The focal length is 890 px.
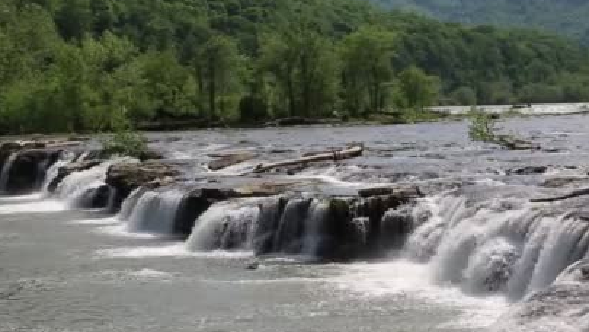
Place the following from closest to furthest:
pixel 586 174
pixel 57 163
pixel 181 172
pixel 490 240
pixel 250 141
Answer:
pixel 490 240
pixel 586 174
pixel 181 172
pixel 57 163
pixel 250 141

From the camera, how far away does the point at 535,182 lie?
25.9m

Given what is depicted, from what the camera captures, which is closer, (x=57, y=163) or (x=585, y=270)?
(x=585, y=270)

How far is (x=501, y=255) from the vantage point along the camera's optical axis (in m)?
19.0

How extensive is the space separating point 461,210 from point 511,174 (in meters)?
7.71

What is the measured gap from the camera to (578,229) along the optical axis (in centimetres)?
1795

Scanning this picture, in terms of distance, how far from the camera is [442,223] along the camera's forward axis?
73.0ft

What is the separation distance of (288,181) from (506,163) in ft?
27.8

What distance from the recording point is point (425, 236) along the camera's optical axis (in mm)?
22188

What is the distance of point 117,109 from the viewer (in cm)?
7529

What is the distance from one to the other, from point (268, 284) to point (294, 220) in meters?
4.69

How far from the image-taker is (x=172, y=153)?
46332mm

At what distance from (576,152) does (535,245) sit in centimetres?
2091

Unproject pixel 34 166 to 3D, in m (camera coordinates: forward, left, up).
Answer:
(44.78, 13.14, -0.04)

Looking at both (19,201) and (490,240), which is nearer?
(490,240)

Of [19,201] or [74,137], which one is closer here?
[19,201]

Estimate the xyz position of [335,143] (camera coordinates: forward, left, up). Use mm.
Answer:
(50707, -2308, 1277)

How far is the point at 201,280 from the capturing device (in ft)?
68.6

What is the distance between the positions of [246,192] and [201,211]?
4.94 ft

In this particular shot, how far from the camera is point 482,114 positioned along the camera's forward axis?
45.8m

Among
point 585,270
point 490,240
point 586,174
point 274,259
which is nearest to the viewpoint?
point 585,270

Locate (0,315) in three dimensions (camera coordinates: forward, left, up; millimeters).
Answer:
(17716, 5886, -2986)

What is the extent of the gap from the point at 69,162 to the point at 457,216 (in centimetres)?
2653
